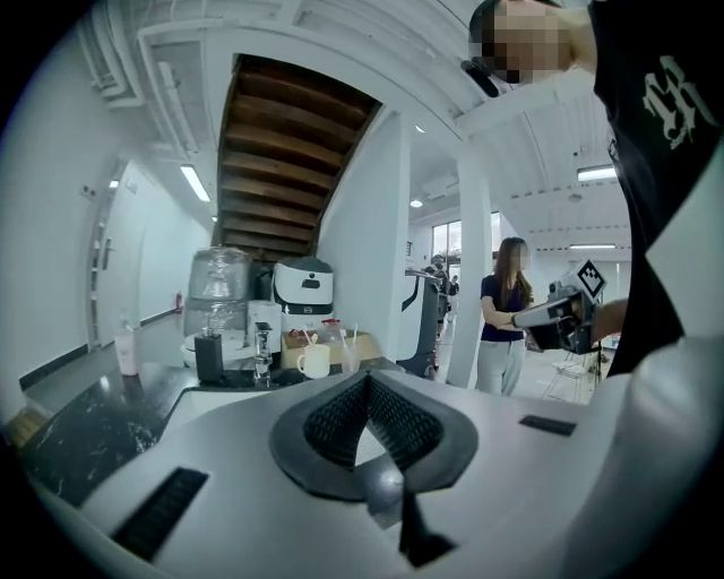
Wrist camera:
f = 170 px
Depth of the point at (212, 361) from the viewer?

0.36 m.

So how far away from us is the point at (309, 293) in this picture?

1.46 m.

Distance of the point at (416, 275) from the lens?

1.55 m.

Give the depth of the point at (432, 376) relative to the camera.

1.62 m.

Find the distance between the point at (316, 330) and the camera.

1.41 m.

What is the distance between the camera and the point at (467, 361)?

1.35 m.

